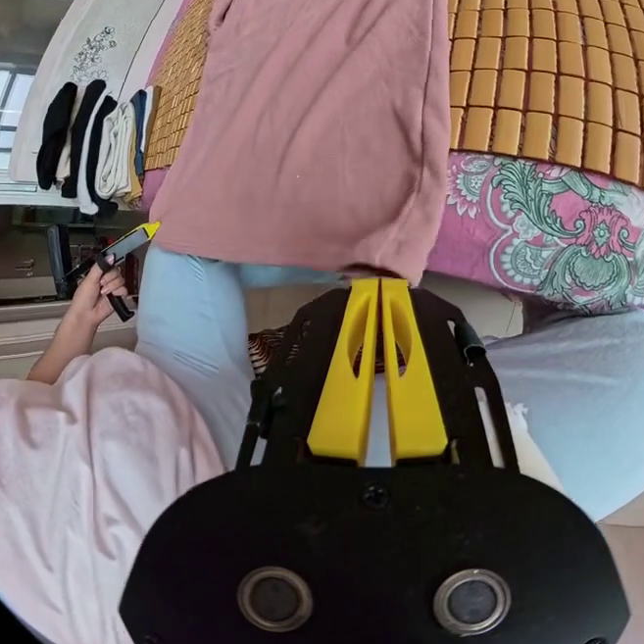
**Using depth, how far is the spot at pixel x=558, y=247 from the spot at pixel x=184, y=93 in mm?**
approximately 718 millimetres

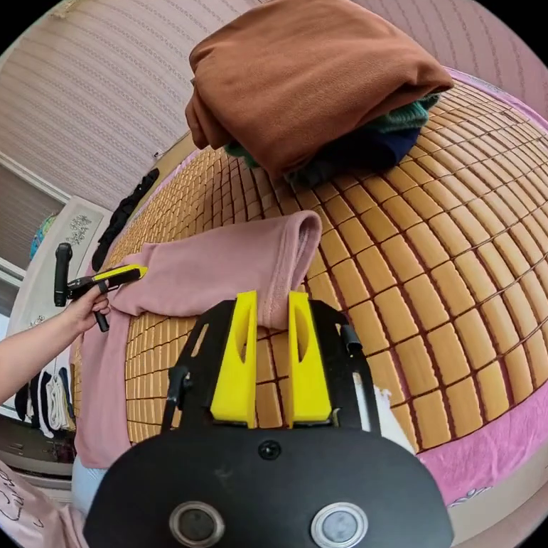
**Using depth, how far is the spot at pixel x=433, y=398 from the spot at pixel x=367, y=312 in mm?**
approximately 75 millimetres

